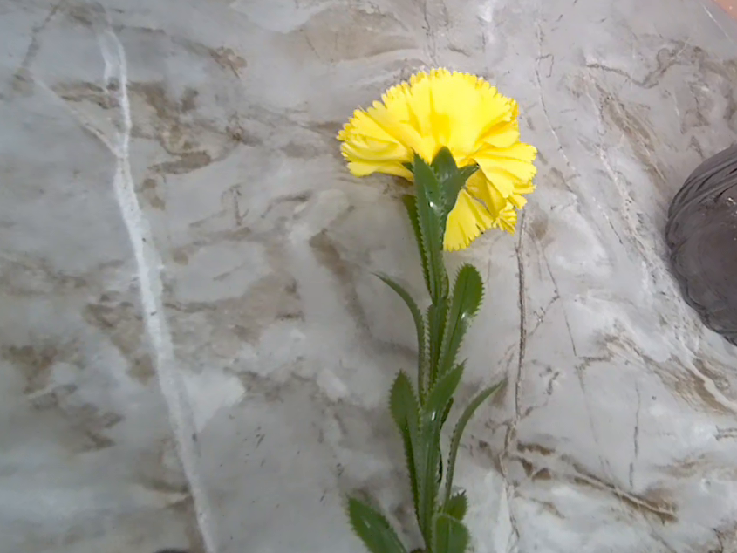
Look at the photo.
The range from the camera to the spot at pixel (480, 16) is 30.9 centimeters.
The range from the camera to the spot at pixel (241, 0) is 26.2 centimeters.
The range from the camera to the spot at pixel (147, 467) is 18.9 centimeters.
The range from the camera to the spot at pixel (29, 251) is 20.2 centimeters.
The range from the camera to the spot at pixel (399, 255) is 23.9 centimeters.
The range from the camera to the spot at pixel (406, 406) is 20.8 centimeters.
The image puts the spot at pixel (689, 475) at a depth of 24.1 centimeters.
